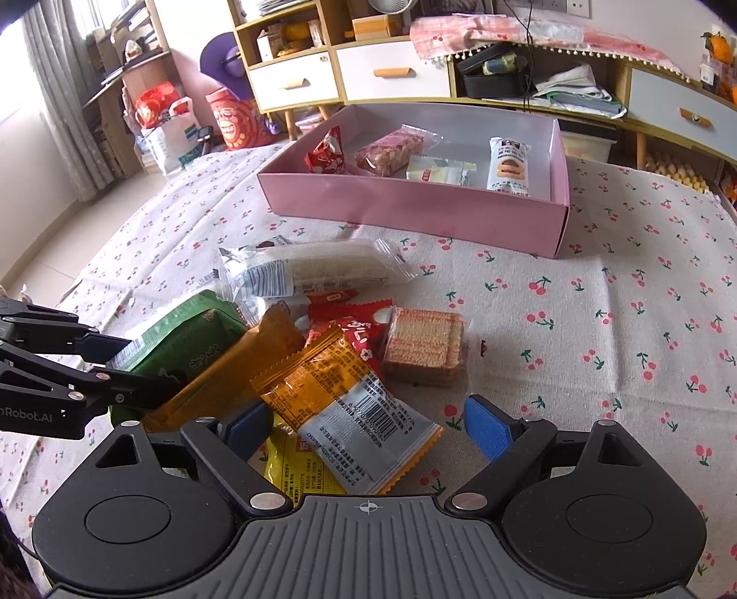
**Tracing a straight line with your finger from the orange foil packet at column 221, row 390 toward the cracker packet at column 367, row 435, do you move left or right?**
Right.

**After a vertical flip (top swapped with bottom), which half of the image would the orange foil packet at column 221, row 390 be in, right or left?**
Left.

